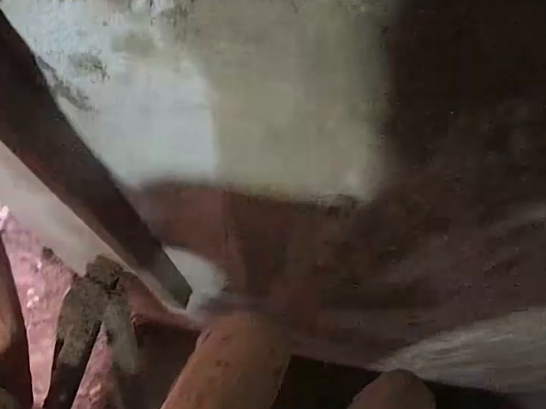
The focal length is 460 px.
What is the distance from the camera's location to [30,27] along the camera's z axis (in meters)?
0.310

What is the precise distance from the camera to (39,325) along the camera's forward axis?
7.140 ft

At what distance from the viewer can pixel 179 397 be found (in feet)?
1.947

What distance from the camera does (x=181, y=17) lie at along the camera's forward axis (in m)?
0.294

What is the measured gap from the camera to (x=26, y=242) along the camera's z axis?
2.206 m
